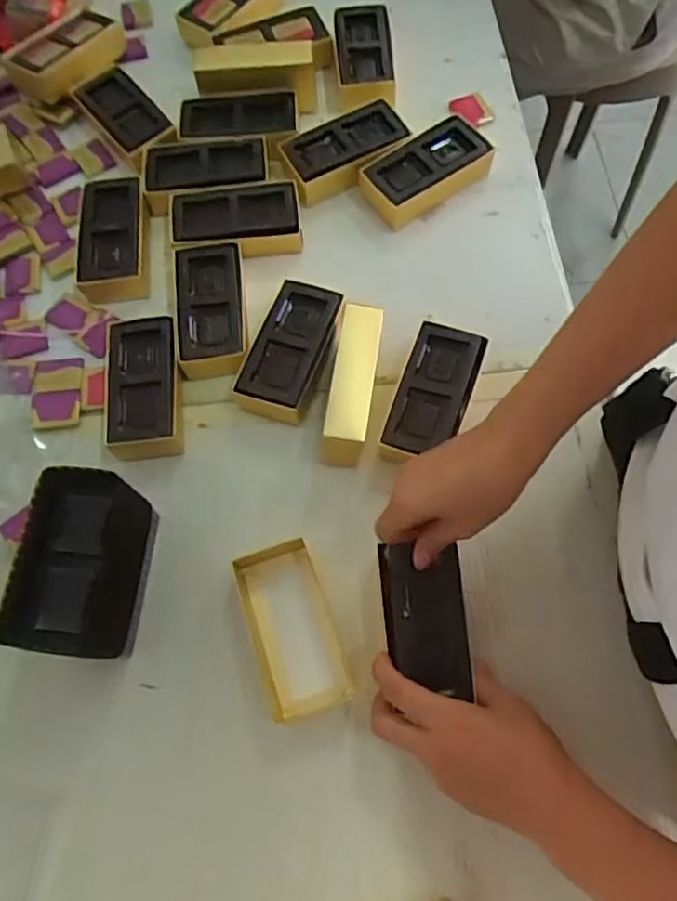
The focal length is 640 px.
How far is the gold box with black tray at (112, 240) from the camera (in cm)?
57.0
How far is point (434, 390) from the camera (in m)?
0.489
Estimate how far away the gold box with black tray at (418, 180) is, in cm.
58.4
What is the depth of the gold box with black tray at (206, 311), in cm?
54.9
